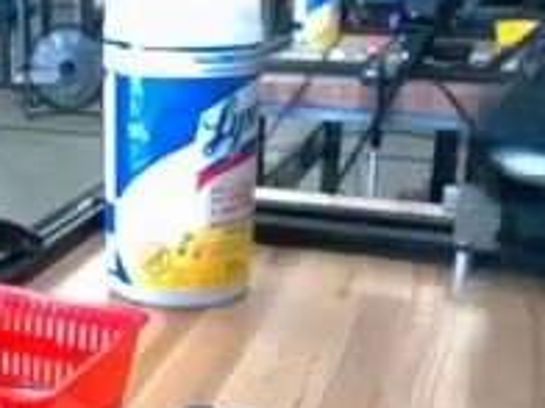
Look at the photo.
spatial distance the surface at (315,48) to the surface at (184,403) ... 160.9 centimeters.
closer one (the surface at (315,48), the surface at (76,334)) ... The surface at (76,334).
distance from camera to the surface at (474,209) ... 79.0 centimeters.
the surface at (209,90) camera depth ... 61.1 centimeters.
Euclidean the surface at (76,334)–the surface at (457,403) ... 21.9 centimeters.
